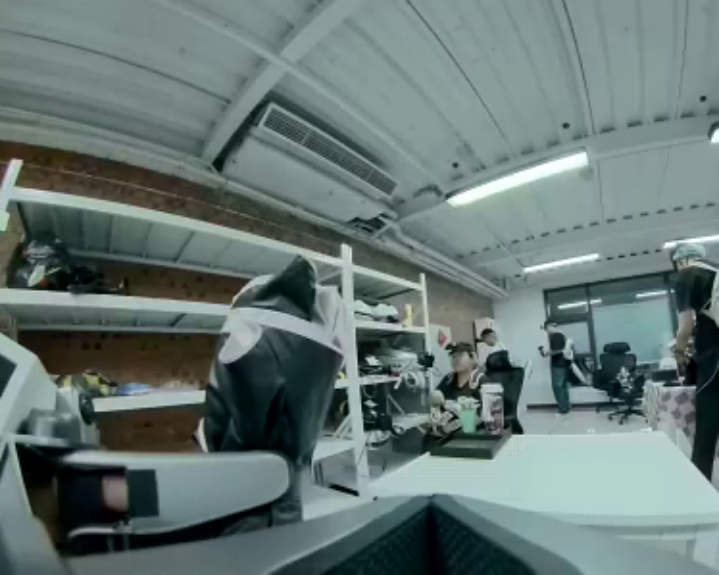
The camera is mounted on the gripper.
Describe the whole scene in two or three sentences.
This is a workroom with metal shelves of assorted items along the left side and a white table on the right holding a dark tray and cups. Several people are sitting or standing farther back, near an office chair and a window. Part of the robot or its equipment, with a dark covered shape, fills the foreground under a pale ceiling with strip lights.

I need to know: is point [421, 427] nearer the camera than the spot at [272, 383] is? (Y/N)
N

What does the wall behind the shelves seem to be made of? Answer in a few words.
Reddish-brown brick

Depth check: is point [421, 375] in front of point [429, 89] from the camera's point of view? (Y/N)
N

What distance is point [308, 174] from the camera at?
7.8 feet

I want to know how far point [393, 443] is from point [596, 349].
13.1 feet

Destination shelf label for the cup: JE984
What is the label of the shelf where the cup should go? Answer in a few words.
JE984

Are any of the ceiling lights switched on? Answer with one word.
Yes

